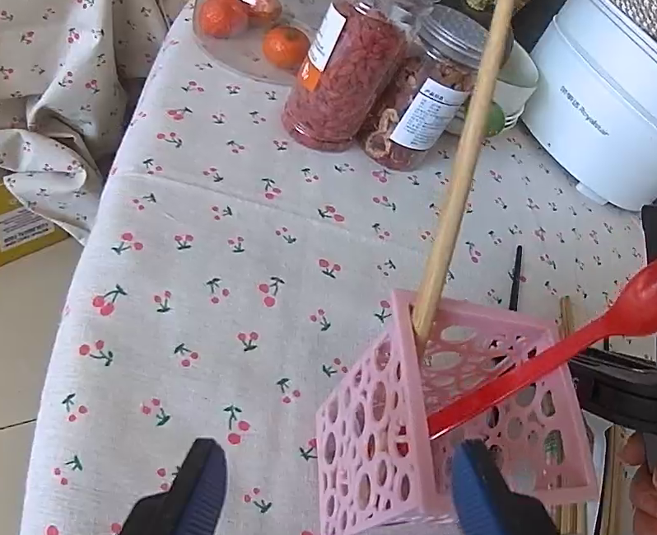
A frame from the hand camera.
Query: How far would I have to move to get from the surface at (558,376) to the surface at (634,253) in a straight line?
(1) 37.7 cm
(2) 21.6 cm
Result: (1) 37.7 cm
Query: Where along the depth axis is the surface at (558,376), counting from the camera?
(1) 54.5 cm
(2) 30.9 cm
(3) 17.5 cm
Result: (3) 17.5 cm
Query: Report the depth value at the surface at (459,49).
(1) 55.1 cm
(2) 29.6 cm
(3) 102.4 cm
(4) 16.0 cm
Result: (2) 29.6 cm
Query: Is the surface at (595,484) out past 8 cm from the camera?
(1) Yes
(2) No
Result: (1) Yes
